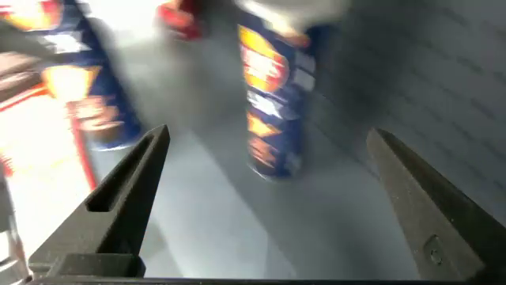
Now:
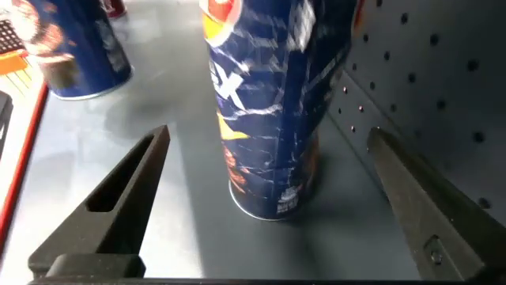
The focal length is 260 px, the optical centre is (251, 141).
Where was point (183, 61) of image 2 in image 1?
[178, 94]
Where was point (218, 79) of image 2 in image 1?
[263, 105]
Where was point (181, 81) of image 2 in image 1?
[184, 109]
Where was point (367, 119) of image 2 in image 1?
[323, 106]
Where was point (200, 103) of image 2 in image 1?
[206, 122]
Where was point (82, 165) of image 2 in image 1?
hidden
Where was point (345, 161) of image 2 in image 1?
[317, 135]
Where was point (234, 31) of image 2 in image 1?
[276, 85]
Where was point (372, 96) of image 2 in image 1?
[324, 92]
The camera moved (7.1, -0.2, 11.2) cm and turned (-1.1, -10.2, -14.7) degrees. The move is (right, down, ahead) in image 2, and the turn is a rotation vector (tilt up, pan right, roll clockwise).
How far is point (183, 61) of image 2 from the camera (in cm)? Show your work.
Match in image 1: (178, 94)
Lens distortion: small
Corrected for the turn = (178, 94) rotated by (1.1, 10.2, 14.7) degrees = (240, 80)
Shift in x = 240 - 183 = 57 px
Pixels from centre = 240 - 251 = -11 px
Depth = (focal length * move right - pixels from centre * move ahead) / shift = (260 * 7.1 - (-11) * 11.2) / 57 = (1846 - (-123.2)) / 57 = 1969.2 / 57 = 34.5 cm
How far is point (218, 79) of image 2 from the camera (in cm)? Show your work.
Match in image 1: (263, 105)
Lens distortion: small
Corrected for the turn = (263, 105) rotated by (1.1, 10.2, 14.7) degrees = (320, 109)
Shift in x = 320 - 218 = 102 px
Pixels from centre = 320 - 251 = 69 px
Depth = (focal length * move right - pixels from centre * move ahead) / shift = (260 * 7.1 - 69 * 11.2) / 102 = (1846 - 772.8) / 102 = 1073.2 / 102 = 10.5 cm
